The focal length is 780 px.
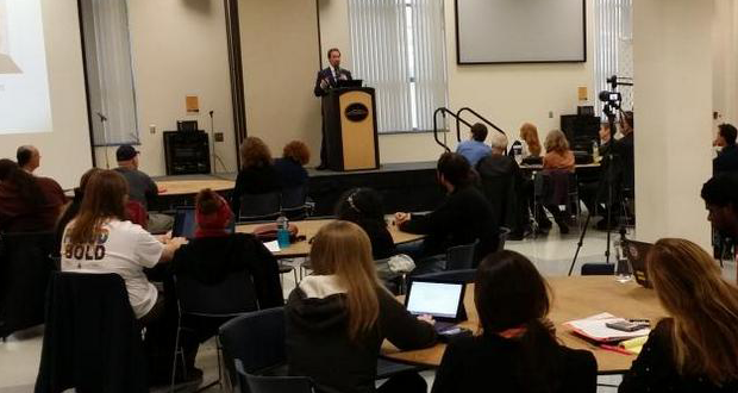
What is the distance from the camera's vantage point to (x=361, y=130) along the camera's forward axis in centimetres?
994

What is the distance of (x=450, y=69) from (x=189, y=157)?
4.23m

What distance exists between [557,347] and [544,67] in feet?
36.8

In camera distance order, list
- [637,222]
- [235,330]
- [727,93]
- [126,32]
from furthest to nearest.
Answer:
[727,93]
[126,32]
[637,222]
[235,330]

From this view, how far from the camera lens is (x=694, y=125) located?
6.07 metres

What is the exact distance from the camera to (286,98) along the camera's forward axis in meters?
11.2

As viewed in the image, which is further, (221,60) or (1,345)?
(221,60)

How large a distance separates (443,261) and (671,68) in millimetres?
2589

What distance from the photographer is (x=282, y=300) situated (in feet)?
13.0

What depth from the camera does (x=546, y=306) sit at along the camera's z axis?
2072 millimetres

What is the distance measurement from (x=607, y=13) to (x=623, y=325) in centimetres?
1137

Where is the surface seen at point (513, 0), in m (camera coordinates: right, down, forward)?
(2.28, -3.09, 12.35)

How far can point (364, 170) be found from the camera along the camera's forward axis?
10047 mm

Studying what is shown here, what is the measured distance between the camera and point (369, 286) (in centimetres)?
262

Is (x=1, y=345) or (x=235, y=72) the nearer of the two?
(x=1, y=345)

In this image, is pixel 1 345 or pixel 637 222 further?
pixel 637 222

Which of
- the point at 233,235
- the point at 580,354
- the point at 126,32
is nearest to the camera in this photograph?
the point at 580,354

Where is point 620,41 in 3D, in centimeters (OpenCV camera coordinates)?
(425, -263, 1322)

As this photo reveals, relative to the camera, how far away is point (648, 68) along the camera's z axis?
6.08 metres

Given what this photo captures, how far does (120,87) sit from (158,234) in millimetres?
5924

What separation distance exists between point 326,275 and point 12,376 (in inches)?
119

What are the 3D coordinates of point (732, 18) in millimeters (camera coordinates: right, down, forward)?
(6135, -3002, 13195)

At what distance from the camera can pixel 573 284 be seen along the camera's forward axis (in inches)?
137
